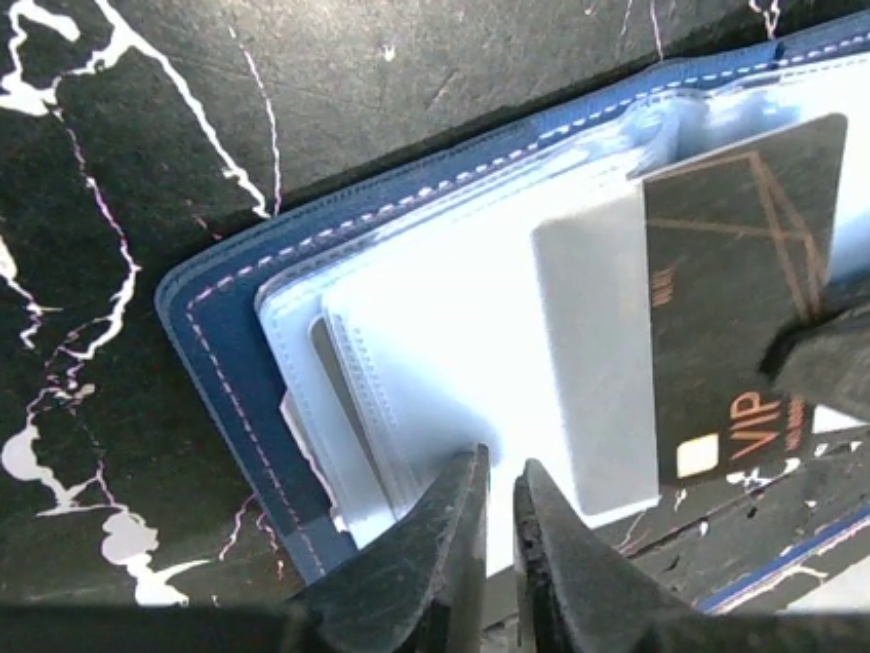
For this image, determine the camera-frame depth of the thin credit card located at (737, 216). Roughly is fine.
13cm
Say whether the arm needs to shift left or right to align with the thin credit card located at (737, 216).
right
